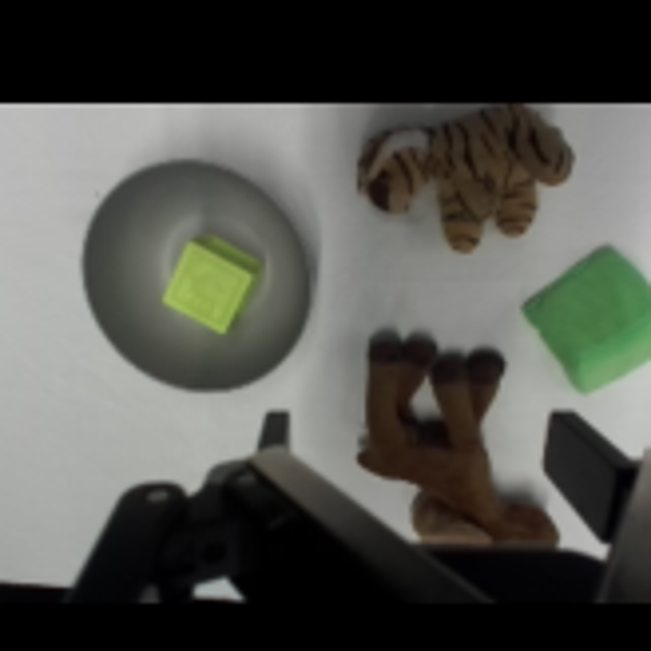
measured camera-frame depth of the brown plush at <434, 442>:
0.402 meters.
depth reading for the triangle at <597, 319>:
0.365 meters.
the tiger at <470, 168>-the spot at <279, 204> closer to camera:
The tiger at <470, 168>.
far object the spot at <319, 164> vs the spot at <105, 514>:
The spot at <105, 514>.
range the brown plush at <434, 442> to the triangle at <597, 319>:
0.158 meters.
